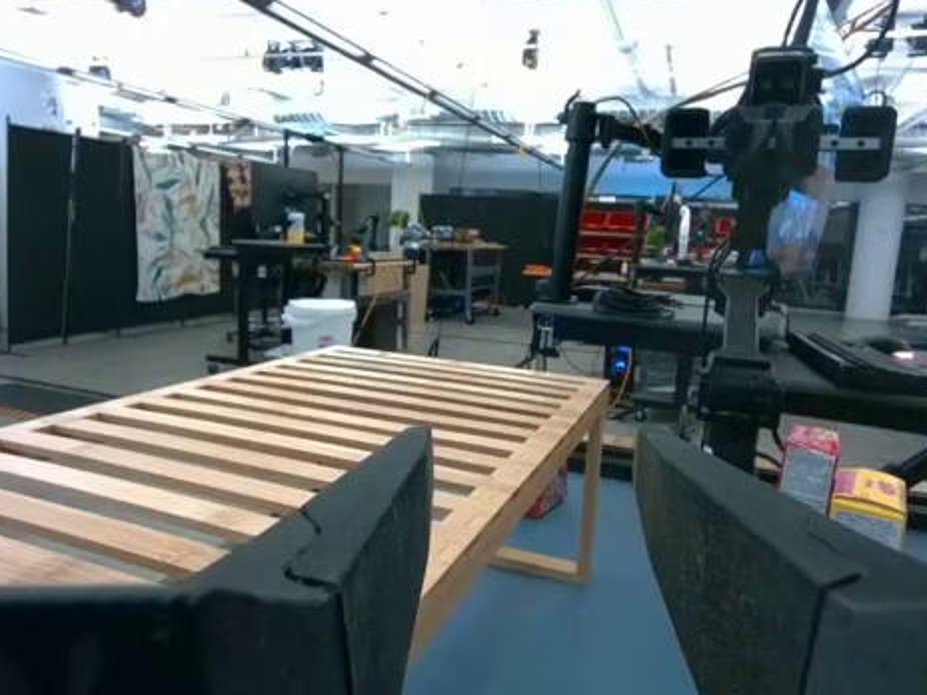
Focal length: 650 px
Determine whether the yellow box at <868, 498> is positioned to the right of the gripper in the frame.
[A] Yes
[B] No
[A]
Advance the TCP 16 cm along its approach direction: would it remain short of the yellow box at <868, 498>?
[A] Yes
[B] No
[A]
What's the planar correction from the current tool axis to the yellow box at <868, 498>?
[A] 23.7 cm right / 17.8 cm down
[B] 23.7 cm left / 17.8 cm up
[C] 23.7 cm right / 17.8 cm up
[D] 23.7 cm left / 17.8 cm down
[A]
